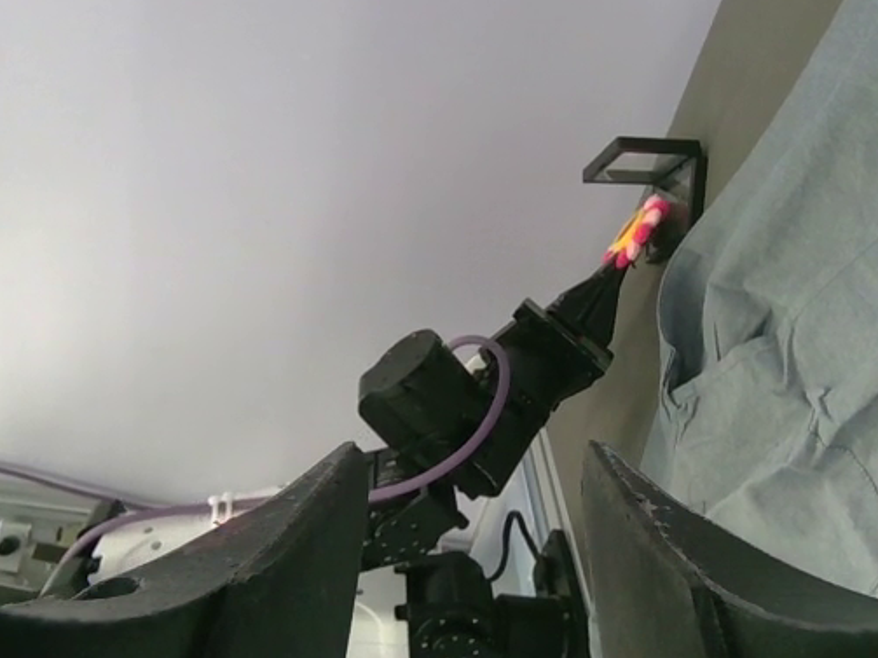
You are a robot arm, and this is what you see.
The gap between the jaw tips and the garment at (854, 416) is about 23.0 cm.
